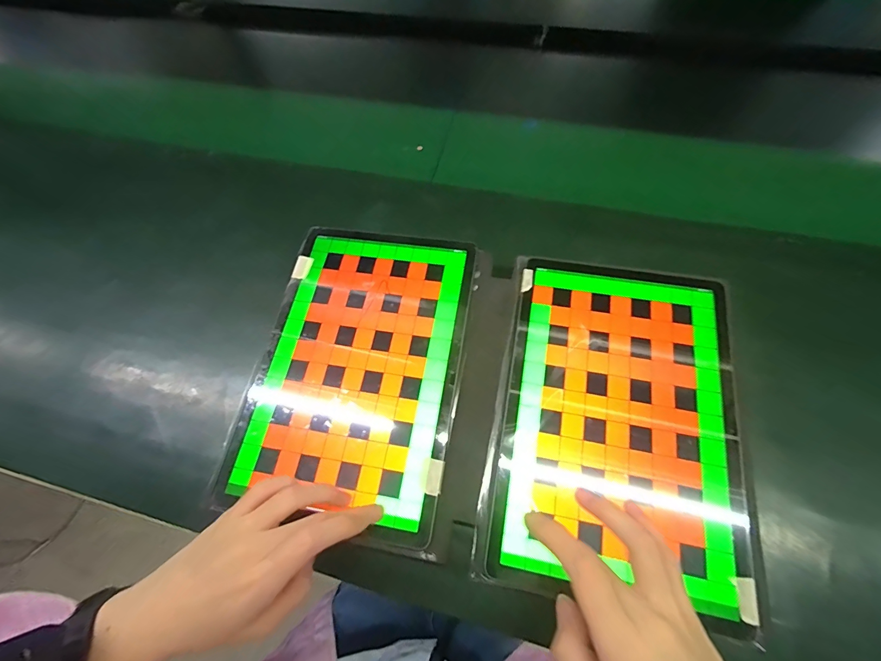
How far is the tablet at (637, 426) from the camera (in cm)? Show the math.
Edge pixels: (711, 280), (713, 628)
Physical size ≈ 26.5 cm
Apparent size = √((713 − 711)² + (628 − 280)²) = 348 px
Focal length ≈ 380 px
Depth = focal length × physical size / apparent size = 380 × 26.5 / 348 = 28.9 cm
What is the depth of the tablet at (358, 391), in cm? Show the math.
Edge pixels: (439, 241), (374, 545)
Physical size ≈ 26.1 cm
Apparent size = √((439 − 374)² + (545 − 241)²) = 311 px
Depth = focal length × physical size / apparent size = 380 × 26.1 / 311 = 31.9 cm
